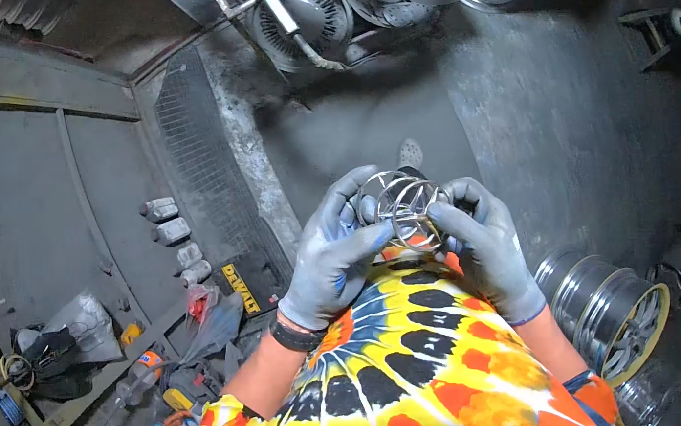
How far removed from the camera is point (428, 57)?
1088 millimetres

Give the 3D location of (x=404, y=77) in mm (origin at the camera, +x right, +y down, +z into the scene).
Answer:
(263, -546, 1111)

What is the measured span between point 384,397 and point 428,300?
132mm

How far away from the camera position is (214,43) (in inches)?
43.97

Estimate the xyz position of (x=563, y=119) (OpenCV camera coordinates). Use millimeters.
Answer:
(1043, -419, 1063)

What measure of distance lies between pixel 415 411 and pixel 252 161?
1181 millimetres

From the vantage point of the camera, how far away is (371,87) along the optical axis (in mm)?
1129

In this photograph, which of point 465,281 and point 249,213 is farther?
point 249,213

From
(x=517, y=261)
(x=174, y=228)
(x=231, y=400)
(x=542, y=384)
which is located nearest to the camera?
(x=542, y=384)

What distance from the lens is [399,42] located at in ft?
3.523

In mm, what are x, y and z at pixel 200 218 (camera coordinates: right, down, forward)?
(-630, 28, 1252)

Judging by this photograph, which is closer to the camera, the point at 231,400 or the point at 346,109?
the point at 231,400

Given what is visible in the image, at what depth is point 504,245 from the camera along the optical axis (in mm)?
254

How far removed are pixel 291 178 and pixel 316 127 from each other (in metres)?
0.230

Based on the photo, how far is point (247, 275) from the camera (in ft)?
4.093

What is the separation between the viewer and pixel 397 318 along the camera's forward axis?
0.939 ft

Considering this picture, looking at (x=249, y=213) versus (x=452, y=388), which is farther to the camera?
(x=249, y=213)

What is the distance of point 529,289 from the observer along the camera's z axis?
259 mm

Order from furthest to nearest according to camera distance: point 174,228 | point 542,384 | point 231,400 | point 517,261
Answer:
point 174,228
point 231,400
point 517,261
point 542,384

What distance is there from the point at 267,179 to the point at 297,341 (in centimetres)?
99.9

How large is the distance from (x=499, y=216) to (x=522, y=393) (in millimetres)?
172

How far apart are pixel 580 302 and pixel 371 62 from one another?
1372 mm

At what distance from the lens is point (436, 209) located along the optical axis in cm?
27.8
